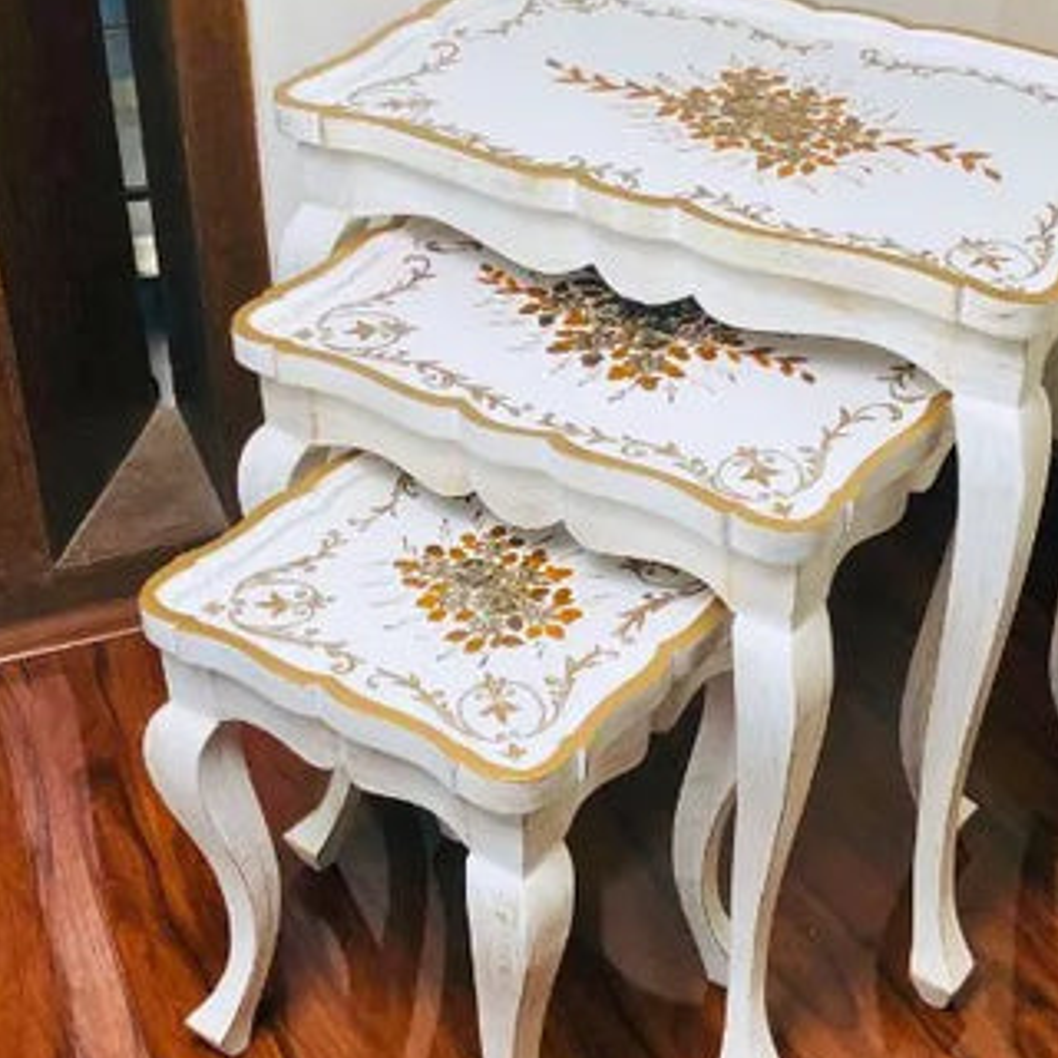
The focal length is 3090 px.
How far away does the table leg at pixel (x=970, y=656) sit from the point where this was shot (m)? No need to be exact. 1.9 metres from the camera.
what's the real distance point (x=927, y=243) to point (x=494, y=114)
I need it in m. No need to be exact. My estimate is 0.3 metres.
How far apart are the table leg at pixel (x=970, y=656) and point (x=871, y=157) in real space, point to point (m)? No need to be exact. Estimated: 0.3 metres.
